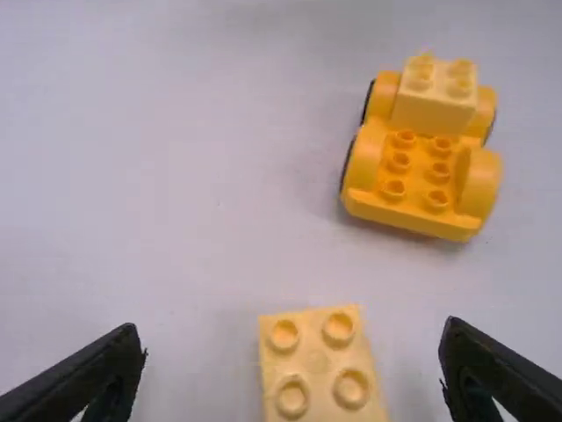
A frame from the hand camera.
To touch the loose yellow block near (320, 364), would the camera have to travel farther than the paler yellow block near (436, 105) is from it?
no
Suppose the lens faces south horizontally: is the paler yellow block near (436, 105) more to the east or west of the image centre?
west
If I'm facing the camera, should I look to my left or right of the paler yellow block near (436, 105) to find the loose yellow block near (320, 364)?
right
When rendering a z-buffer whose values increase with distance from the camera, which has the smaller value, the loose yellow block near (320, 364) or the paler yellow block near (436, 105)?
the loose yellow block
